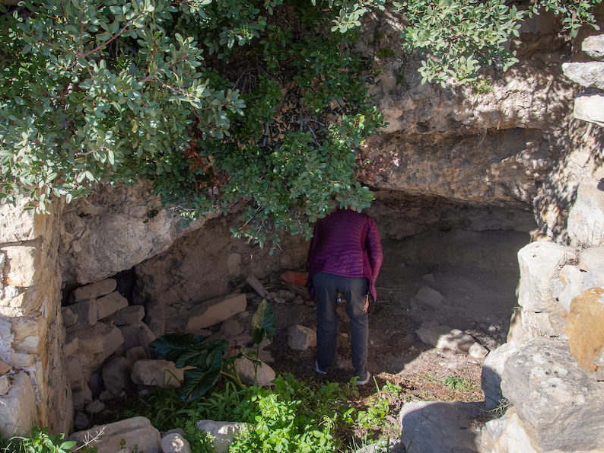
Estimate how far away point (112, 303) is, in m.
4.355
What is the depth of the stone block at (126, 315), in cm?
445.3
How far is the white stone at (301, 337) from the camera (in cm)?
463.3
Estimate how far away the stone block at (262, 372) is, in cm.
393.6
